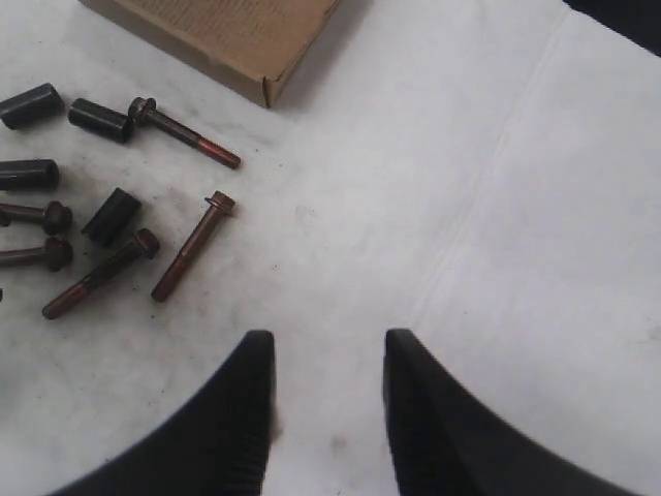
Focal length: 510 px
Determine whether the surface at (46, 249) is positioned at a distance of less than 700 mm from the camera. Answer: Yes.
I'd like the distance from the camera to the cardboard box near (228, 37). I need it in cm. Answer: 34.6 cm.
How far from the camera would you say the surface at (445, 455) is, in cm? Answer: 7.0 cm.
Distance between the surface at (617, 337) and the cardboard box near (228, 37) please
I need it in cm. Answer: 32.2 cm.
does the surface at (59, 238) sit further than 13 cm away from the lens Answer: Yes.
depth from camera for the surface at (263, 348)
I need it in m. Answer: 0.103 m.
